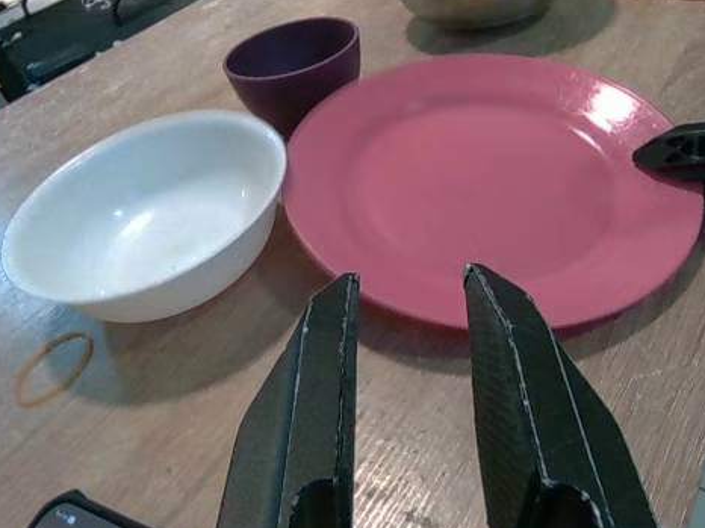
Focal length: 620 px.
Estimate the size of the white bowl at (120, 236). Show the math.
Physical size ≈ 14.4 cm
Opposite edges: (22, 286), (284, 155)
Size in pixels = √((284 − 22)² + (286 − 155)²) = 293 px
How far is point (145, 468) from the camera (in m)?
0.24
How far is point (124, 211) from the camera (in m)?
0.38
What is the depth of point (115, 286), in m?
0.34
